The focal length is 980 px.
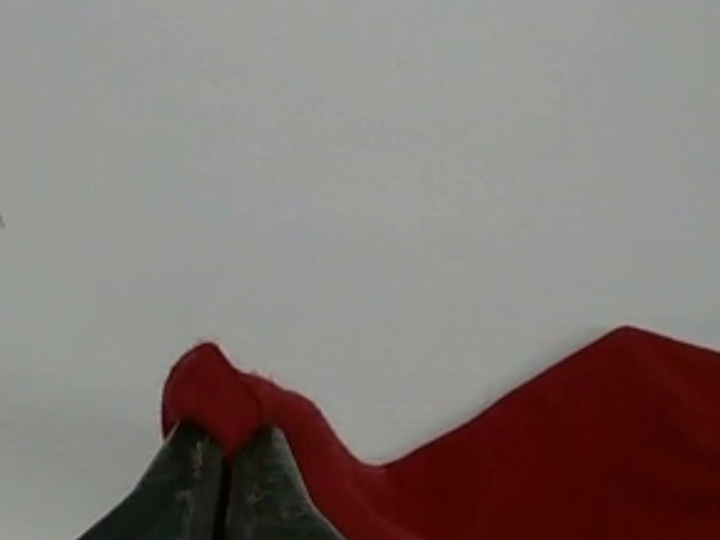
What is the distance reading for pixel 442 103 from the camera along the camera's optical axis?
1.580ft

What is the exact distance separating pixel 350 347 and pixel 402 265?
0.048 m

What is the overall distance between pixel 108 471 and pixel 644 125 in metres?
0.312

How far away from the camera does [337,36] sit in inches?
19.09

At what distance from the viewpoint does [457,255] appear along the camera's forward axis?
1.464 ft

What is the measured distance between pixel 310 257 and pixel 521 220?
0.104m

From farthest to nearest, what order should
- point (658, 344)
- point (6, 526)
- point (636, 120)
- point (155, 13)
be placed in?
point (636, 120), point (155, 13), point (658, 344), point (6, 526)

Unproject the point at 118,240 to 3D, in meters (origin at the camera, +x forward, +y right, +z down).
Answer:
(0.411, -0.103, -0.013)

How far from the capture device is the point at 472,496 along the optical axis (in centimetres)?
37.9

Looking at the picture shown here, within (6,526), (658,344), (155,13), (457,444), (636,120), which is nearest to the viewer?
(6,526)

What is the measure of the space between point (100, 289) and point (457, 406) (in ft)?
0.516

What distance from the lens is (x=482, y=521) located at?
373 mm

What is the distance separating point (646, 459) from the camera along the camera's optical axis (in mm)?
395

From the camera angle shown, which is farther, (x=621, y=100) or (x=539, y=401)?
(x=621, y=100)

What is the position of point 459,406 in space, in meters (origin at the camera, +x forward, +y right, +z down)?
(0.414, 0.041, 0.058)

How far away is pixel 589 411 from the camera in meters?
0.404

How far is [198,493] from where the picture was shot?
0.353 ft

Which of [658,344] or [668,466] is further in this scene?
[658,344]

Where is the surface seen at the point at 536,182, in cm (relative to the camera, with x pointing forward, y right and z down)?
(47.4, 8.3, -4.1)

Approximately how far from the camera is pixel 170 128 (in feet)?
1.446

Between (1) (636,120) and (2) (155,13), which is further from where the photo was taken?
(1) (636,120)

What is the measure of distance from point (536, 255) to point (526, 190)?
0.112 feet

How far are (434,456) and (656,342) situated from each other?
4.44 inches
